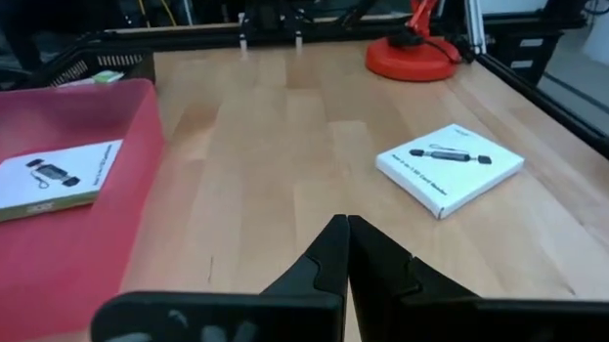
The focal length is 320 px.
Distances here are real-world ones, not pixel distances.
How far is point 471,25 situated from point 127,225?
62.0 cm

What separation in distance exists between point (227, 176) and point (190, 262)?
10.3 cm

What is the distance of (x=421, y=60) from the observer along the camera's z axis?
47.8 centimetres

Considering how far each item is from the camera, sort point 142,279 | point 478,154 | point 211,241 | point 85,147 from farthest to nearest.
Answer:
point 85,147, point 478,154, point 211,241, point 142,279

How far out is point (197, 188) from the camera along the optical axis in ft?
1.020

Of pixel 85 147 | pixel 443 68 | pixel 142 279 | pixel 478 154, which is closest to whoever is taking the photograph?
pixel 142 279

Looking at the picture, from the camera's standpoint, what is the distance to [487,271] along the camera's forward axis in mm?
228

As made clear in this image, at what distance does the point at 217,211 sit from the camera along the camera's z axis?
28.6 cm

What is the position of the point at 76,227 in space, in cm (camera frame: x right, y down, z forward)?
(-19.9, 4.9, 27.6)

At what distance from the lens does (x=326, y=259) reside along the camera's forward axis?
7.1 cm

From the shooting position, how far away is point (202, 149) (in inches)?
14.25

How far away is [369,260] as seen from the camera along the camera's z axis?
7.3 centimetres

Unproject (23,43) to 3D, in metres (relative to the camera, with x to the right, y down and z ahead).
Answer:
(-1.574, -0.716, 1.794)

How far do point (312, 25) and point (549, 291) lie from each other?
1.912 ft

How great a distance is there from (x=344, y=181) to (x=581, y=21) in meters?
0.713

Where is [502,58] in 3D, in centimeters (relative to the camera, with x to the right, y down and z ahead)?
(42.4, -24.1, 66.7)

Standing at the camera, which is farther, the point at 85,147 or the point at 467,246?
the point at 85,147

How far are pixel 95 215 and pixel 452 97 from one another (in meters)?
0.440

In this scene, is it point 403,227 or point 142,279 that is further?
point 403,227

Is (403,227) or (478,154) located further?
(478,154)

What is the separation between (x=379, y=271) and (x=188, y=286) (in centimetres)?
20.0

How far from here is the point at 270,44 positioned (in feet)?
2.070

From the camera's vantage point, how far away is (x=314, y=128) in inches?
15.34
